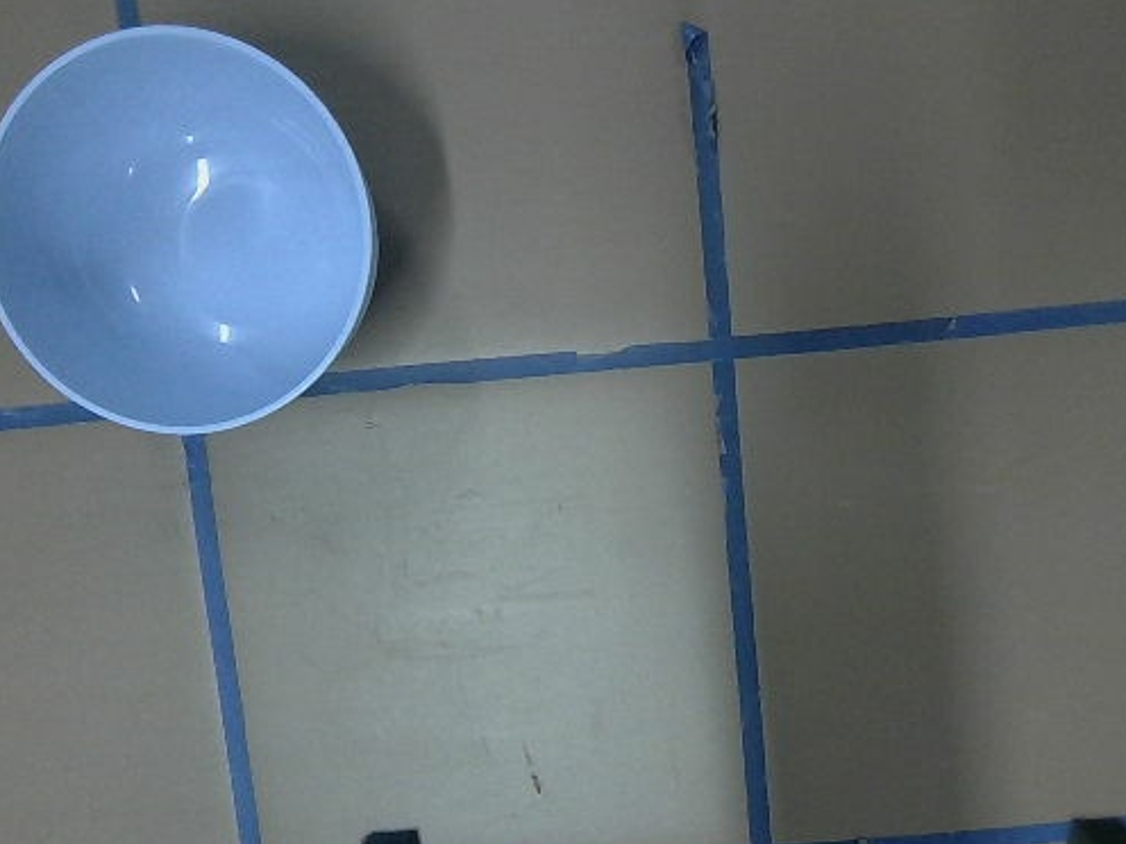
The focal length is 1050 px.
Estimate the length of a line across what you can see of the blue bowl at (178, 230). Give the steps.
Real span ≈ 14.9 cm
Opposite edges: (109, 34), (238, 422)
Apparent span = √((238 - 109)² + (422 - 34)²) = 409 px
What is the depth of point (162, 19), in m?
0.45
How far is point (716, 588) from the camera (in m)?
0.48
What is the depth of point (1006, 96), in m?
0.45
